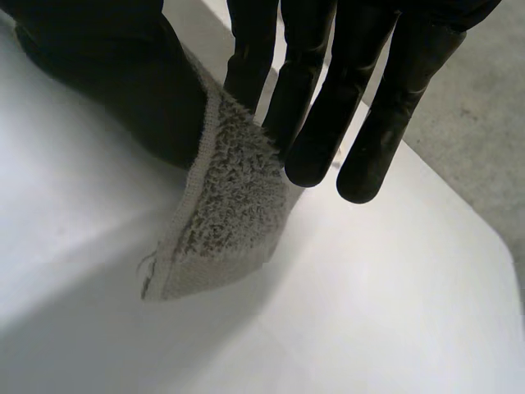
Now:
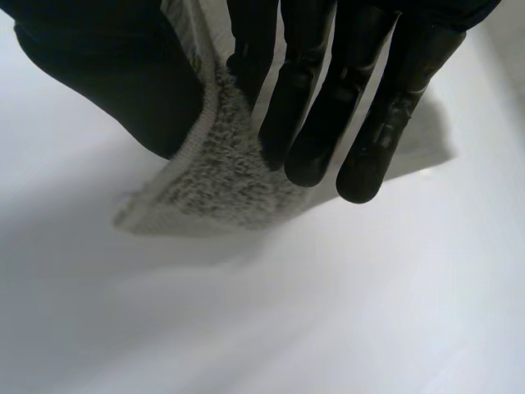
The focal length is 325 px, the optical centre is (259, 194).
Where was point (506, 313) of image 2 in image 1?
[472, 288]
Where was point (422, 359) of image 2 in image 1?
[428, 379]
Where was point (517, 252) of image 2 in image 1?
[453, 227]
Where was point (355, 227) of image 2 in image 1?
[306, 268]
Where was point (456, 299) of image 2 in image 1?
[428, 296]
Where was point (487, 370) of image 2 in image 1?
[485, 355]
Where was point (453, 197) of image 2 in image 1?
[381, 199]
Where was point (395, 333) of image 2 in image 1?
[391, 364]
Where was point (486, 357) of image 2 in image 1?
[477, 342]
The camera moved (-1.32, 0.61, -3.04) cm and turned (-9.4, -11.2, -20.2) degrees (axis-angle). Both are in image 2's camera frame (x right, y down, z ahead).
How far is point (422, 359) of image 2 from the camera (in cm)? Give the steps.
Same point in image 1: (428, 379)
Lens distortion: small
Without the rotation = (428, 379) rotated by (9.4, 11.2, 20.2) degrees = (426, 386)
Disparity in y = 386 - 359 = 27 px
Pixels from centre = 386 - 194 = 192 px
Depth = (focal length · move down - pixels from centre · move ahead) / disparity = (325 · 0.61 - 192 · (-3.04)) / 27 = (198.25 - (-583.68)) / 27 = 781.93 / 27 = 29.0 cm
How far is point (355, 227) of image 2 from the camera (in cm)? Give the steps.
Same point in image 1: (306, 268)
Lens distortion: small
Without the rotation = (306, 268) rotated by (9.4, 11.2, 20.2) degrees = (350, 239)
Disparity in y = 239 - 227 = 12 px
Pixels from centre = 239 - 194 = 45 px
Depth = (focal length · move down - pixels from centre · move ahead) / disparity = (325 · 0.61 - 45 · (-3.04)) / 12 = (198.25 - (-136.8)) / 12 = 335.05 / 12 = 27.9 cm
